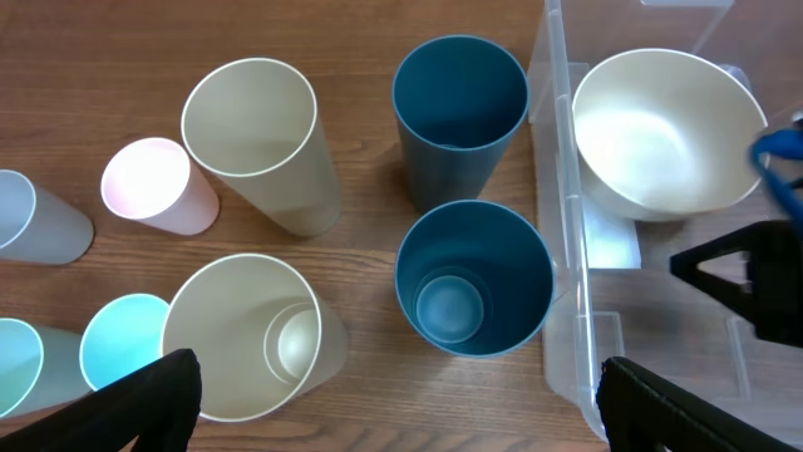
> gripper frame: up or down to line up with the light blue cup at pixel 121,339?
down
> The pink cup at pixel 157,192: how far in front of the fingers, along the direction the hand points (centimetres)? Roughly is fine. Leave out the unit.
27
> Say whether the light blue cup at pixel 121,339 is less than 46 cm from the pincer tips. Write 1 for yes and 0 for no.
1
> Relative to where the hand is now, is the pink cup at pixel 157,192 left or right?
left
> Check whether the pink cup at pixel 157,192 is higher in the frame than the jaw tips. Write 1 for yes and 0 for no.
1
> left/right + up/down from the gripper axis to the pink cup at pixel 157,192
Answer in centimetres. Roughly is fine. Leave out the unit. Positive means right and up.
[-22, -6]
